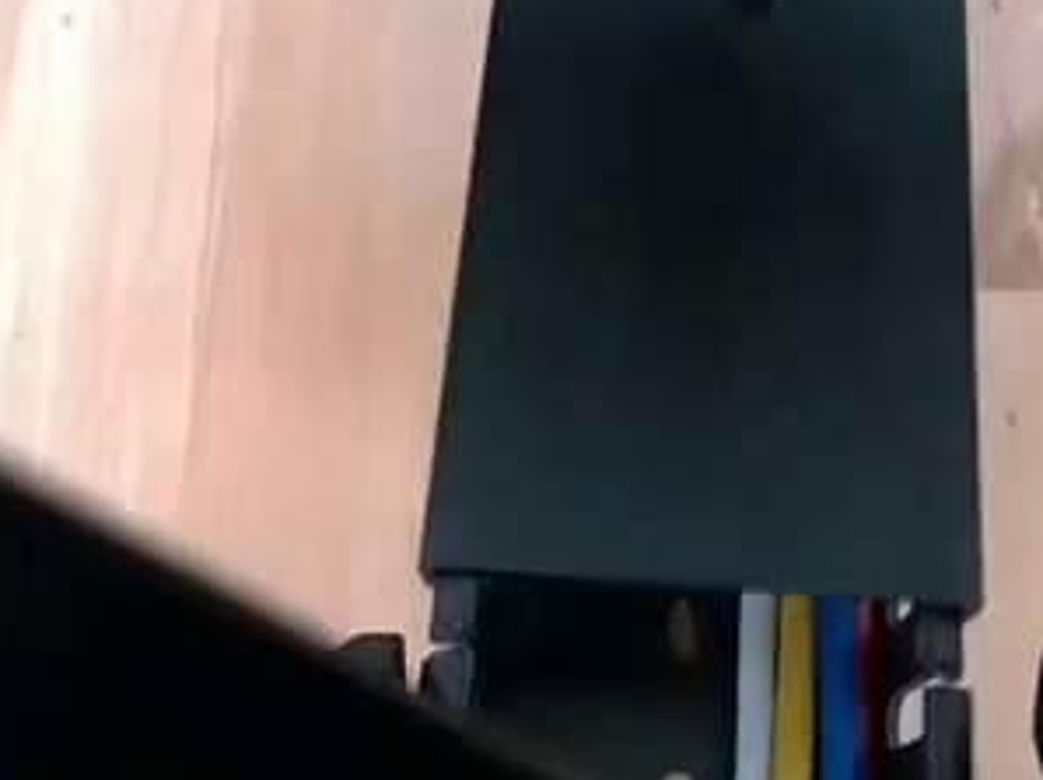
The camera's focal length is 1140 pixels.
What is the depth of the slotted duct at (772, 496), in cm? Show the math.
Physical size ≈ 4.7 cm
Endpoints: (432, 496), (978, 496)
Size in pixels = 978 - 432 = 546 px
Distance from the camera = focal length · physical size / size in pixels = 1140 · 4.7 / 546 = 9.8 cm
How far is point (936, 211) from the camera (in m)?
0.107
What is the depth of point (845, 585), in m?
0.095
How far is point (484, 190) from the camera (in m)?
0.107
